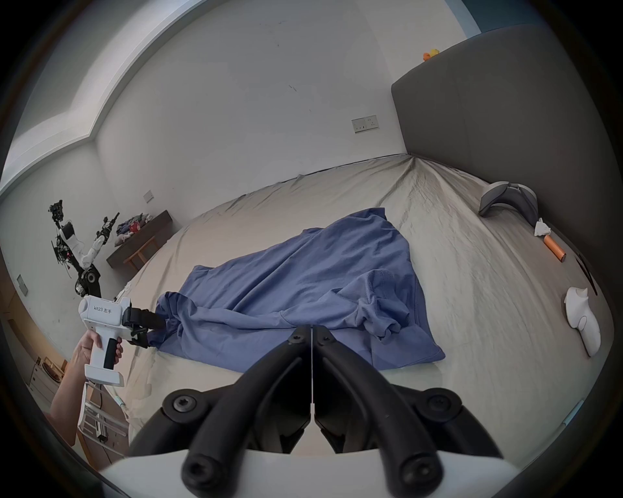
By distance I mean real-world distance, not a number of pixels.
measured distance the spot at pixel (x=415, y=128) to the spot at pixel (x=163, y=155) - 200.5 centimeters.
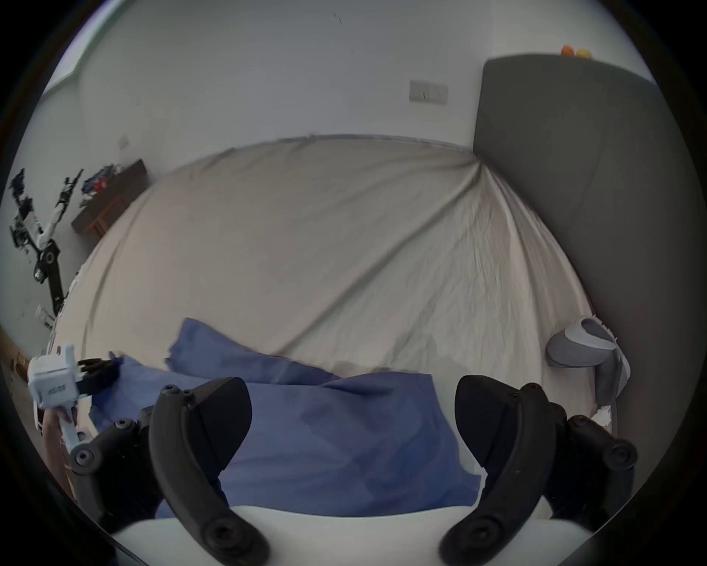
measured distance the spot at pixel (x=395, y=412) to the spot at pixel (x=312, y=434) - 8.6 centimeters.
